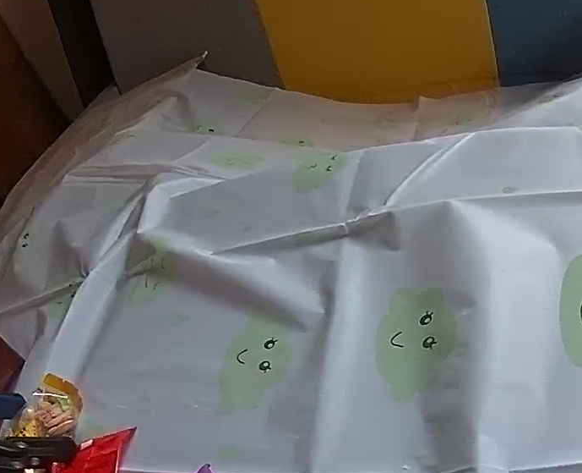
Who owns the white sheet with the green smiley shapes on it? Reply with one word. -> Unknown
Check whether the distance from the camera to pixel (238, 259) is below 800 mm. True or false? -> True
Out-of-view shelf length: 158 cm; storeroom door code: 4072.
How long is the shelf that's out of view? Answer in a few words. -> 158 cm long
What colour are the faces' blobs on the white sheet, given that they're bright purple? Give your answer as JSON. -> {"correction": "the blobs are not purple", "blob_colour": "pale green"}
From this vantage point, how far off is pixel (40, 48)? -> Approximately 1394 mm
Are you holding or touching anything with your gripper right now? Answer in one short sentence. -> I can't tell, because only a dark part at the lower left edge is in view and it's unclear whether it is touching the packets there.
